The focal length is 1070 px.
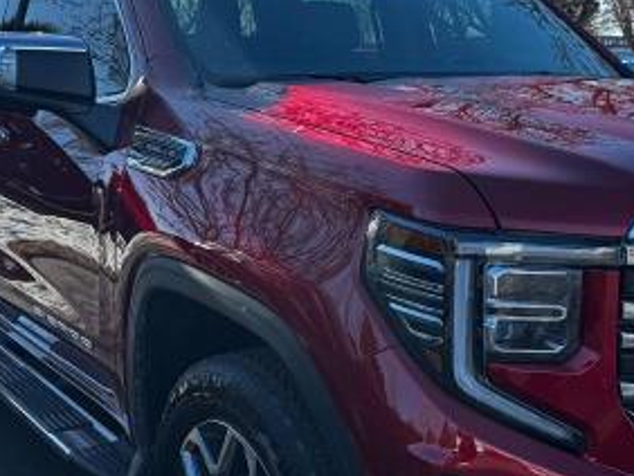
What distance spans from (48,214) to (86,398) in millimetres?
654

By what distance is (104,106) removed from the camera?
10.1 ft

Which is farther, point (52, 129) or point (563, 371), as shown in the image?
point (52, 129)

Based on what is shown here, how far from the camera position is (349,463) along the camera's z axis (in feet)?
6.92

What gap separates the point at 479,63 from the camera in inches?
137

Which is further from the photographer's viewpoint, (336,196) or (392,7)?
(392,7)

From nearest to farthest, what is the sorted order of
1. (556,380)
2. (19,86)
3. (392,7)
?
(556,380) < (19,86) < (392,7)

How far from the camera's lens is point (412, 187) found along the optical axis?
2017 millimetres

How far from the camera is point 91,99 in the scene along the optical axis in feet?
9.99

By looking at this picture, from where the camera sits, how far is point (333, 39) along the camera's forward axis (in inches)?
129

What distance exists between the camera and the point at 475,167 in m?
2.03

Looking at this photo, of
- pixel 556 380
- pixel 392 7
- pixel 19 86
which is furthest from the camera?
pixel 392 7

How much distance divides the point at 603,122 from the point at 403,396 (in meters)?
0.85

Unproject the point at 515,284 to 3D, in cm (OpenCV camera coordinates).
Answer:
(36, 8, 191)

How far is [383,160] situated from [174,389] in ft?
3.21

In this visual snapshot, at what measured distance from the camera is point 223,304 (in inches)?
96.4

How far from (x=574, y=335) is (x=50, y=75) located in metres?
1.68

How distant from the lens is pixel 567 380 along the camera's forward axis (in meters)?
1.91

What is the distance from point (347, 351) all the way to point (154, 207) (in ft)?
2.88

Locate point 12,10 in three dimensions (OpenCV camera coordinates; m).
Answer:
(-1.12, -0.84, 4.15)

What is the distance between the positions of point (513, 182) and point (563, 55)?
200cm

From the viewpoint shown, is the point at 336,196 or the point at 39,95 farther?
the point at 39,95

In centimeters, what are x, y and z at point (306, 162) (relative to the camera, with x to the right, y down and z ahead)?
(-2, -16, 229)
